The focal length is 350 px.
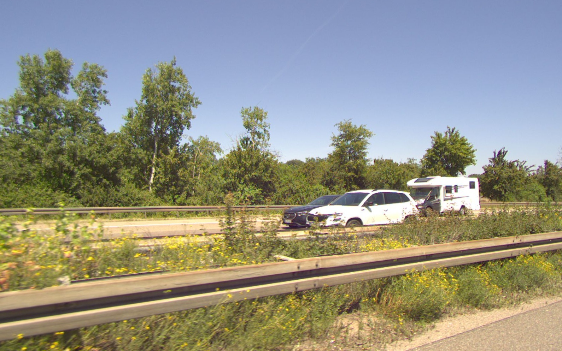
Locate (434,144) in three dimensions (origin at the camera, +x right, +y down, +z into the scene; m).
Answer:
(18.31, -3.58, 42.25)

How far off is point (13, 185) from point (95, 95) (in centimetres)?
779

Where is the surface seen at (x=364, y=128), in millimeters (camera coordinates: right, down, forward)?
(7945, -4319, 33520)

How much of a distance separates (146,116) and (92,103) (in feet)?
12.0

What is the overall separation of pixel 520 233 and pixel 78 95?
87.4 ft

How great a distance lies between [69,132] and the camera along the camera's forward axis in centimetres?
2213

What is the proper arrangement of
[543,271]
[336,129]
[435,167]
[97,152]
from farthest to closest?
[435,167] → [336,129] → [97,152] → [543,271]

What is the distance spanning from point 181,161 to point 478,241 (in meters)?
23.5

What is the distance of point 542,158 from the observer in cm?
5626

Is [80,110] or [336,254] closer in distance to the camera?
[336,254]

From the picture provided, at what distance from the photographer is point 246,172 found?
1081 inches

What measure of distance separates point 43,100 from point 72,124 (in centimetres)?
211

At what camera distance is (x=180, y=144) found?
25701mm

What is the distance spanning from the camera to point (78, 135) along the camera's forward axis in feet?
75.2

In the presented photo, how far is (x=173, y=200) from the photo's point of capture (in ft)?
82.0

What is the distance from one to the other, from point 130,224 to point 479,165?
49.8m

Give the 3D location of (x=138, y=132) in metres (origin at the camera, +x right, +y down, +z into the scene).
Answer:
(-11.19, -3.18, 26.95)

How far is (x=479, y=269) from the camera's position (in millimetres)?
4774

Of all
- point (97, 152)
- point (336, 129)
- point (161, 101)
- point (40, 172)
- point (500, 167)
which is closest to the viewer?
point (40, 172)

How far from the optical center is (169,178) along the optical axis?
83.5 ft

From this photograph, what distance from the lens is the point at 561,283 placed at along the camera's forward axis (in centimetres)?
554

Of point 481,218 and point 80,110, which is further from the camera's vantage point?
point 80,110

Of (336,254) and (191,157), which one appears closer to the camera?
(336,254)
